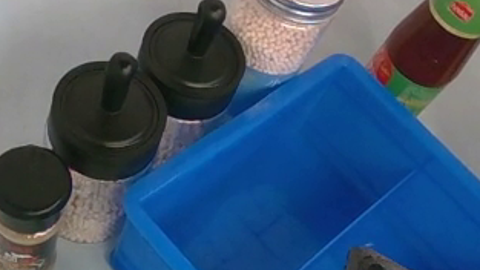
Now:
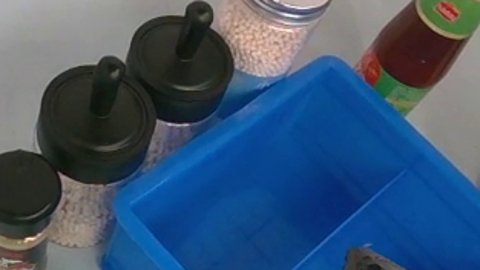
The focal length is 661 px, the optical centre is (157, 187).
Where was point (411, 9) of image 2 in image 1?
[424, 9]
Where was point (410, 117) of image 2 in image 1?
[421, 116]
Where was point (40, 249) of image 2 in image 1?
[50, 244]
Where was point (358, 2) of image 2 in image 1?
[370, 0]
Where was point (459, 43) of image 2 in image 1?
[472, 43]
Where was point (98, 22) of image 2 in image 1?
[110, 18]
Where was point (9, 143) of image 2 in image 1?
[21, 138]
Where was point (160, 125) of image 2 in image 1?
[170, 121]
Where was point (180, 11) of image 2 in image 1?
[192, 8]
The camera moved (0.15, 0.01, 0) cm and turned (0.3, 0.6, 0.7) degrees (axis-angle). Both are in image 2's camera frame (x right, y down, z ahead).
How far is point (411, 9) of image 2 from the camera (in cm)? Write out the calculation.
Match in image 1: (424, 9)
Lens distortion: small
Corrected for the turn = (424, 9) rotated by (-0.3, -0.6, -0.7) degrees = (413, 10)
Shift in x = 413 - 411 = 2 px, too small to triangulate
Depth: about 42.1 cm
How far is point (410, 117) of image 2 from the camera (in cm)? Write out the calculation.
Match in image 1: (421, 116)
Lens distortion: small
Corrected for the turn = (421, 116) rotated by (-0.3, -0.6, -0.7) degrees = (412, 117)
Shift in x = 412 - 410 = 2 px, too small to triangulate
Depth: about 54.5 cm
